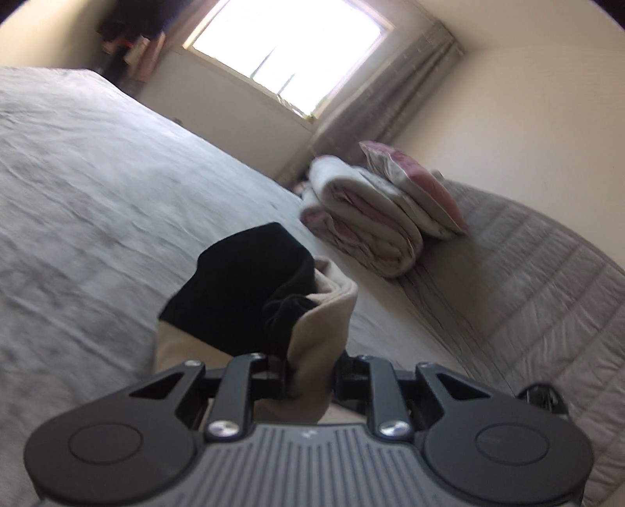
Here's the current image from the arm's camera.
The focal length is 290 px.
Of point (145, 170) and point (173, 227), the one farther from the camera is point (145, 170).
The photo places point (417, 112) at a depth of 2.230m.
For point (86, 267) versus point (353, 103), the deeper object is point (353, 103).
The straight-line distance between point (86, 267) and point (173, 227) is 0.205m.
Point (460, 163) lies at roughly 1.499m from the camera.
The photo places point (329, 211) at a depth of 1.045m.
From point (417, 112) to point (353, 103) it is 0.655m.
